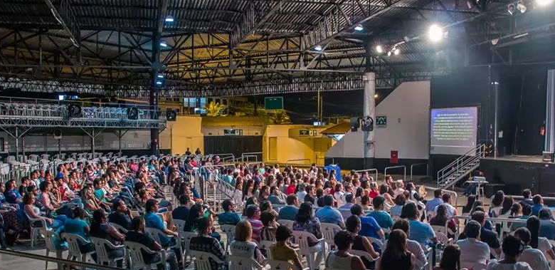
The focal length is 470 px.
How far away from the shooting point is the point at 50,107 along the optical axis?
22.1 metres

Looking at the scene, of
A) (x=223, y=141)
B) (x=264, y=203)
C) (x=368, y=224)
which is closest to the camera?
(x=368, y=224)

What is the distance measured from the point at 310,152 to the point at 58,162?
1841cm

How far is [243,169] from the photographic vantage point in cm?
1440

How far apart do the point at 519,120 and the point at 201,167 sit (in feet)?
41.9

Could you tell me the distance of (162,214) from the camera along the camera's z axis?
7.93 metres

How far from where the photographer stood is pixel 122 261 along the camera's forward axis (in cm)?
649

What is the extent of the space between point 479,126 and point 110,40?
63.9 ft

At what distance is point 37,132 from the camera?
26014 mm

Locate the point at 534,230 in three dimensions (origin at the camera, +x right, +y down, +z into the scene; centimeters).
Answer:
(282, 105, 510)

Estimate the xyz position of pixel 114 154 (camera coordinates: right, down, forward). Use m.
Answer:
(-9.64, 1.13, 28.57)

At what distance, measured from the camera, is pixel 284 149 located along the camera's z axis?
3343 centimetres

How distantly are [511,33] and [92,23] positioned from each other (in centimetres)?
1537

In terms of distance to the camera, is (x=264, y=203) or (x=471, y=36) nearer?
(x=264, y=203)

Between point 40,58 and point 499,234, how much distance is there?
18068 millimetres

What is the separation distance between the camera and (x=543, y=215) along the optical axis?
6146 millimetres

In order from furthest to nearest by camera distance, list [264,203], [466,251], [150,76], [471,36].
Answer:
[150,76]
[471,36]
[264,203]
[466,251]

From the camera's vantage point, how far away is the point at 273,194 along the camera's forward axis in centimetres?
950

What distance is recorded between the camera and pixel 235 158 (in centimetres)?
3302

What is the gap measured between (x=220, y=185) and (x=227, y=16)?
24.4 ft

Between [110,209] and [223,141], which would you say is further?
[223,141]

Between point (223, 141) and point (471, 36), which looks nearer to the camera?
point (471, 36)

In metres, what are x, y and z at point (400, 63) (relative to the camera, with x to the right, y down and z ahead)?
(6.16, -3.60, 23.54)
